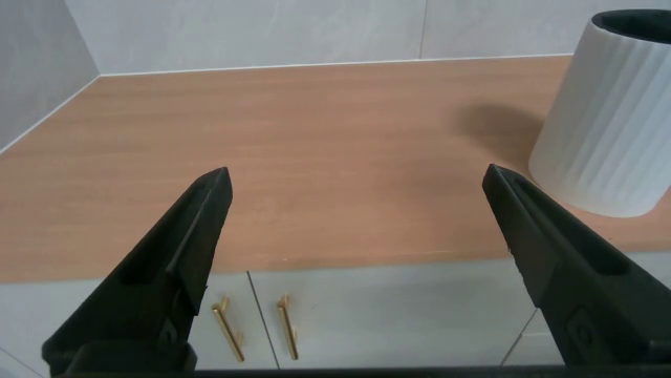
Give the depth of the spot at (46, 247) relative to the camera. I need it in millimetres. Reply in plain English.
The z-distance from the camera to the spot at (46, 247) is 382 mm.
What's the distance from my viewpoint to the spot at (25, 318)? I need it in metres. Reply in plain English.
In camera coordinates, the spot at (25, 318) has a depth of 0.398 m.
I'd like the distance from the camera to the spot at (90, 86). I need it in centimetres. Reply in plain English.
The range from the camera to the spot at (90, 86) is 73.2 cm.
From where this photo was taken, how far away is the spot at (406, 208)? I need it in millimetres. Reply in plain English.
The spot at (406, 208) sits 409 mm from the camera.
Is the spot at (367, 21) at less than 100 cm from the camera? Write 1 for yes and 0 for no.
1
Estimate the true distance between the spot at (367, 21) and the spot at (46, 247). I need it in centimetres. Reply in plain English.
The vector from the spot at (367, 21) to the spot at (46, 247) has a length of 69.1 cm.
